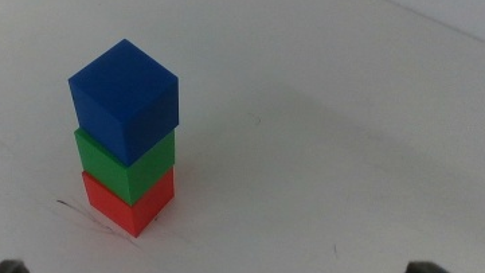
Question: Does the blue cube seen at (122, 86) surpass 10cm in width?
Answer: No.

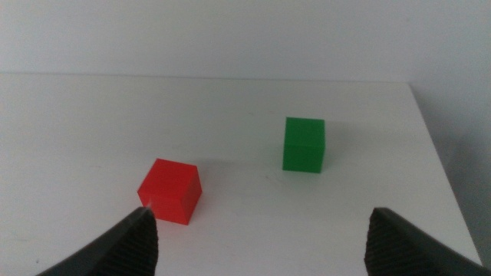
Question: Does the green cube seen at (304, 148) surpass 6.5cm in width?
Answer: No.

